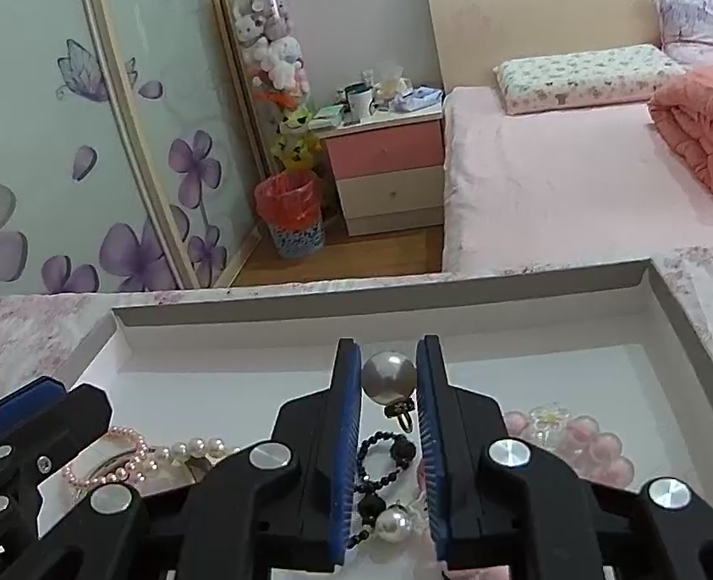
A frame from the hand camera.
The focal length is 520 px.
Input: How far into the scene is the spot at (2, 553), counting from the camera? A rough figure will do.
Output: 79 millimetres
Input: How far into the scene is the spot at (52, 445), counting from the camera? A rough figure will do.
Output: 130 millimetres
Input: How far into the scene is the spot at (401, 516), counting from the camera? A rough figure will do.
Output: 183 millimetres
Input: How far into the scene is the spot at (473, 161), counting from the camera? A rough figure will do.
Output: 1325 millimetres
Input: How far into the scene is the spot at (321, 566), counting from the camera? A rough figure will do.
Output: 70 millimetres
